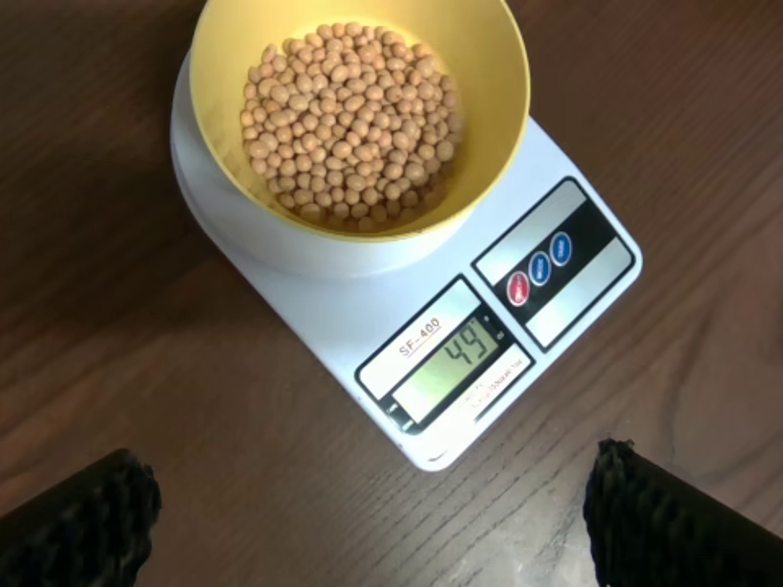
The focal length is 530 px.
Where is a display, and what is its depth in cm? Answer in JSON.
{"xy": [470, 348], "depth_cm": 24.3}
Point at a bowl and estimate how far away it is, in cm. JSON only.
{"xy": [465, 30], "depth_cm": 21.0}
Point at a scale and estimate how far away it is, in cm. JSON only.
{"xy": [437, 333], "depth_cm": 24.1}
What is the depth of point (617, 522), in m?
0.086
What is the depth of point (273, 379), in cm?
25.2
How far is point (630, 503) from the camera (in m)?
0.082
